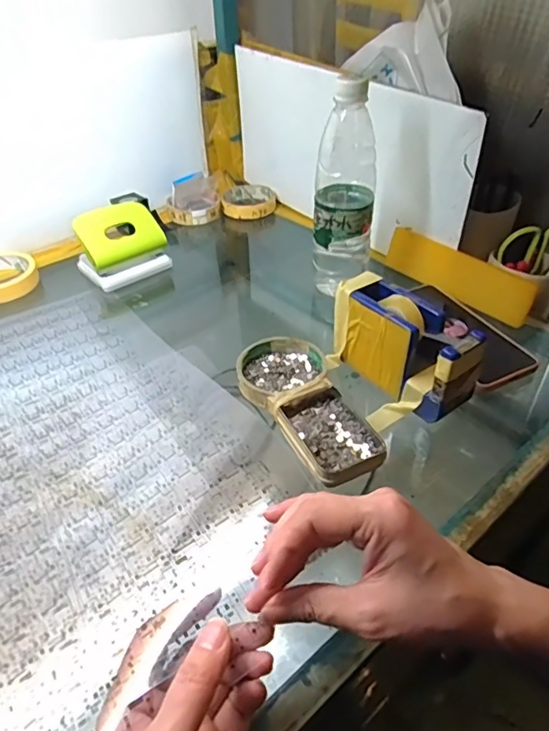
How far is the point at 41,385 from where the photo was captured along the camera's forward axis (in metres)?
0.503

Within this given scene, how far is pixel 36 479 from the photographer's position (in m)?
0.413

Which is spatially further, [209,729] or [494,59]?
[494,59]

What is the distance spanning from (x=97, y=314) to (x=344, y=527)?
443 mm

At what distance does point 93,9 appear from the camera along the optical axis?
78.3 centimetres

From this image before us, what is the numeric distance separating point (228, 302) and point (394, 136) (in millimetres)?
529

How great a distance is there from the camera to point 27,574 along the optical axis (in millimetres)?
342

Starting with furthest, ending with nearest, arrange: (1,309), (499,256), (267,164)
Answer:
(267,164) > (1,309) > (499,256)

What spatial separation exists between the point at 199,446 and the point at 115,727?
0.185 meters

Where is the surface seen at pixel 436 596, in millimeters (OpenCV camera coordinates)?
(78, 111, 247)

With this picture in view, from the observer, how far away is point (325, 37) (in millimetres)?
841

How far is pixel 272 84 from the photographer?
0.720m

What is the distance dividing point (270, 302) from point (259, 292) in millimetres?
32

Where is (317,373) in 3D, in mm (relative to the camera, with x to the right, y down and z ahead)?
(41, 8, 489)

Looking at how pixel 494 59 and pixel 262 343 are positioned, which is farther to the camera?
pixel 494 59

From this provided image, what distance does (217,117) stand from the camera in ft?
2.737

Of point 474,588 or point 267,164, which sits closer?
point 474,588

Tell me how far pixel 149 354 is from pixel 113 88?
43.1 cm

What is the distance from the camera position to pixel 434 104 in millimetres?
538

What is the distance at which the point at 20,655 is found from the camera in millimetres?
294

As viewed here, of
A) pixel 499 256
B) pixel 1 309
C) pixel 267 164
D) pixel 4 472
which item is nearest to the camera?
pixel 4 472

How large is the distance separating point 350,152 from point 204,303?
1.700 ft

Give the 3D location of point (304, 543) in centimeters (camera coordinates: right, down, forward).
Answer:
(1.5, 9.0, 25.9)
